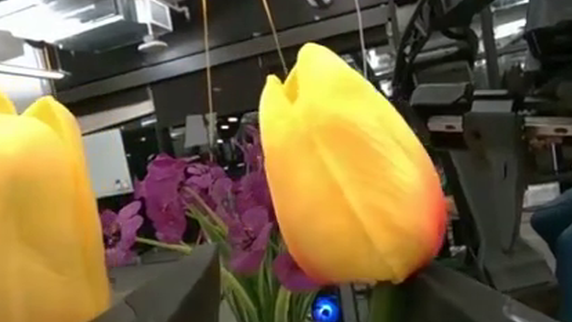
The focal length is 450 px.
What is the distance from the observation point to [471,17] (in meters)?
0.463

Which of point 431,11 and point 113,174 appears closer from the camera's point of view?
point 431,11

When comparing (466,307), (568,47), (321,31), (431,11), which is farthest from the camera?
(321,31)

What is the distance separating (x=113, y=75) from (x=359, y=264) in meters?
5.198

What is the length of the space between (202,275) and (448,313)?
44 mm

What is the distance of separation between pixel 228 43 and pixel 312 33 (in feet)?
2.834

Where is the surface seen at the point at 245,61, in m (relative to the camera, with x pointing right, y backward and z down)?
(-0.424, -4.604, -1.006)

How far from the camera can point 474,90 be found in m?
0.274

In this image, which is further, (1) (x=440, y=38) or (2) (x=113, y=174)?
(2) (x=113, y=174)

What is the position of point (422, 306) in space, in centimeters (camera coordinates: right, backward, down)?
(2.5, -8.4, 2.7)

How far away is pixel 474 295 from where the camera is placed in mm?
77

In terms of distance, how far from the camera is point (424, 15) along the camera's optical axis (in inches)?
19.71

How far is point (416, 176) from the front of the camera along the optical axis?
7.9 centimetres

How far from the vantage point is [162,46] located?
4.731 m

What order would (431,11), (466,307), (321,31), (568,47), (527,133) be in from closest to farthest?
(466,307), (568,47), (527,133), (431,11), (321,31)

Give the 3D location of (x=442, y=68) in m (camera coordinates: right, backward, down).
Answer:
(0.180, -0.534, -0.106)

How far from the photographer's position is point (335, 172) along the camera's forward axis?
0.078 metres

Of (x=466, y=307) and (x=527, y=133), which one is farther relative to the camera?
(x=527, y=133)

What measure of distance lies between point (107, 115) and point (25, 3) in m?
1.593

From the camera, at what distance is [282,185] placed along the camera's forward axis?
0.269 ft

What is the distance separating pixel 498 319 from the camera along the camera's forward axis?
68mm

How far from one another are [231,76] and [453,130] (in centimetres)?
447.4
